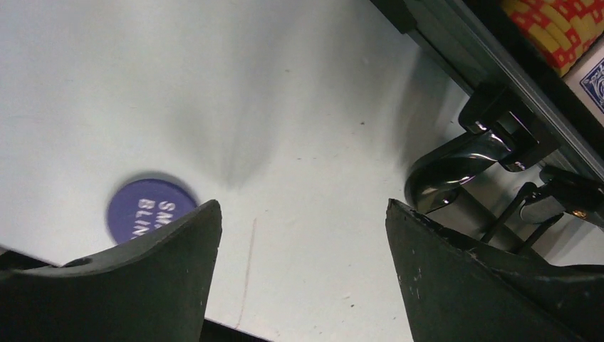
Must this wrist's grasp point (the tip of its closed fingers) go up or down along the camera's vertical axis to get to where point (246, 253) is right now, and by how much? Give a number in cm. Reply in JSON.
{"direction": "down", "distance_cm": 2.9}

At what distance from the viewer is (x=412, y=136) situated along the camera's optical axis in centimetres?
16.2

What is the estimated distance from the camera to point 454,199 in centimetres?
15.1

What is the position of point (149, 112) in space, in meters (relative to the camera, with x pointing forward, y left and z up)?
(0.145, 0.074, 0.028)

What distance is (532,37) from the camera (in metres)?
0.11

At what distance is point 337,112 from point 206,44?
0.226 ft

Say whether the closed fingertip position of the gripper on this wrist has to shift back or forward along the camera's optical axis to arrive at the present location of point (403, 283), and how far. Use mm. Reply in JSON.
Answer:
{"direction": "back", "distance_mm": 25}

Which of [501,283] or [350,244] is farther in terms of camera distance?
[350,244]

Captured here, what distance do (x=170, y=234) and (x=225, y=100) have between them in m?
0.07

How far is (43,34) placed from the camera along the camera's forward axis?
13.0 cm

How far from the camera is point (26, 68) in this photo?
0.438ft

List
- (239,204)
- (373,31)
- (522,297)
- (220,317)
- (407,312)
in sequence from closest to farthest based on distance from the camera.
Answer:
(522,297)
(407,312)
(373,31)
(239,204)
(220,317)

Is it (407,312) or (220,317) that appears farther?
(220,317)

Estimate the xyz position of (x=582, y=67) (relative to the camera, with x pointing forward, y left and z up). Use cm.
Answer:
(13.2, -12.0, 4.6)

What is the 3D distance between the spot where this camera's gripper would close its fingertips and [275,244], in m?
0.04

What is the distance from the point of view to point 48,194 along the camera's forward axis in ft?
0.50

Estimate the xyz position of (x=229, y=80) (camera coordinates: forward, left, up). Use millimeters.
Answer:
(144, 35, 43)

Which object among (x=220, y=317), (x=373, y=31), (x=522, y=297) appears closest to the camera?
(x=522, y=297)

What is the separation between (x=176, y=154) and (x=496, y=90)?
0.14 m

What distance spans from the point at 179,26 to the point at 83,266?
10.7 centimetres

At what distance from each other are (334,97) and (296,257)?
92mm

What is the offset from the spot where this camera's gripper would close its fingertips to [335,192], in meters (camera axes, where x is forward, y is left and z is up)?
(0.018, -0.017, 0.006)

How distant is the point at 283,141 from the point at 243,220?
0.160 feet

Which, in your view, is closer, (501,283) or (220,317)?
(501,283)

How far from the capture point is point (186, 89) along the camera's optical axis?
143 mm

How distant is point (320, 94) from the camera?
15.0 cm

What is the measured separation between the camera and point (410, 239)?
11.5 cm
